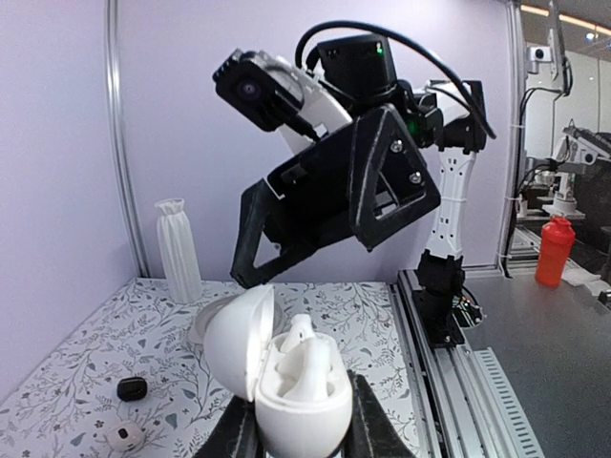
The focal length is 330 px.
Checking: how far is the earbuds seen at (308, 356) from my camera right now?
[a] 160mm [b] 39mm [c] 79mm
Answer:
c
How much more remote from the camera is pixel (31, 327) than pixel (307, 373)?
[a] 402mm [b] 128mm [c] 188mm [d] 275mm
Answer:
a
How far back from the lens is pixel (239, 144)?
[a] 349mm [b] 1641mm [c] 757mm [d] 161mm
Answer:
c
ok so pixel (472, 293) and pixel (274, 59), which one is further away from the camera in this shot
[a] pixel (472, 293) [b] pixel (274, 59)
Answer:
a
Give me the depth of pixel (534, 20).
[a] 792mm [b] 370mm [c] 542mm
Answer:
c
Calculate the distance from the earbuds seen at (308, 356) to pixel (63, 211).
[a] 1437mm [b] 748mm
Answer:
b
depth from camera for pixel (63, 211)
[a] 595mm [b] 1022mm
Answer:
a
